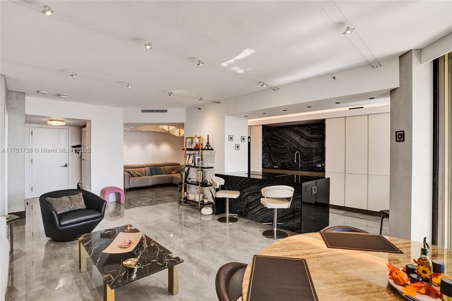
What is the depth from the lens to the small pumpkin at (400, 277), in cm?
98.5
